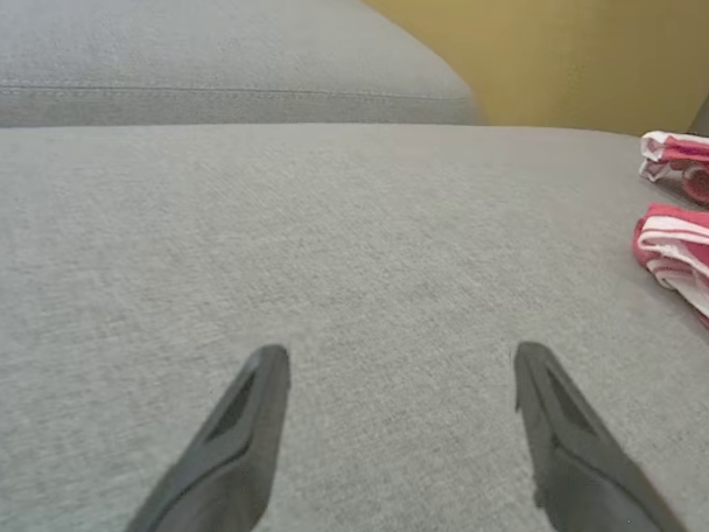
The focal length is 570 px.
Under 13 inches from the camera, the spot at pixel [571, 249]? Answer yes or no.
Yes.
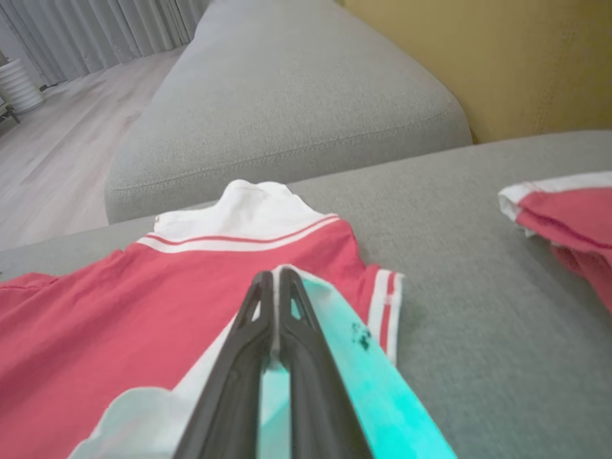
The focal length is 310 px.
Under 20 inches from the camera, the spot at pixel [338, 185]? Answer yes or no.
Yes.
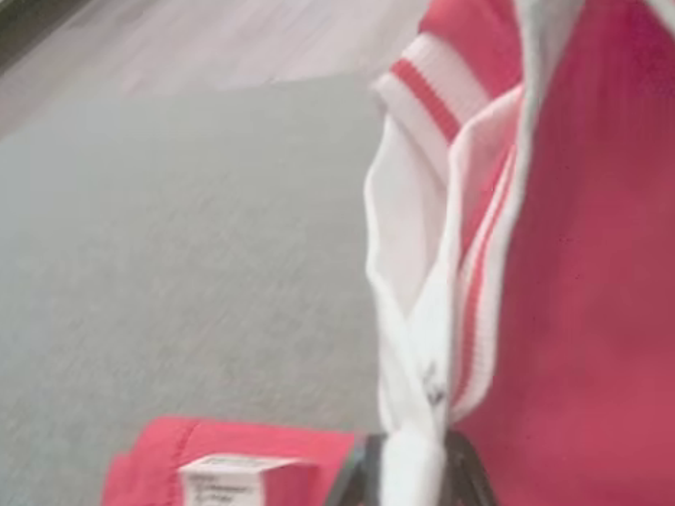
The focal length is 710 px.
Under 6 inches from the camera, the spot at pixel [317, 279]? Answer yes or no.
No.
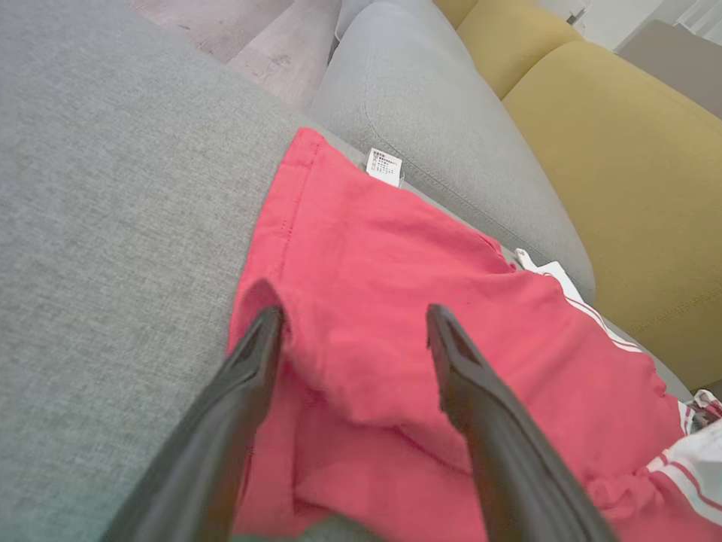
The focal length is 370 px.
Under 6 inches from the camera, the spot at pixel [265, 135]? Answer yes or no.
No.
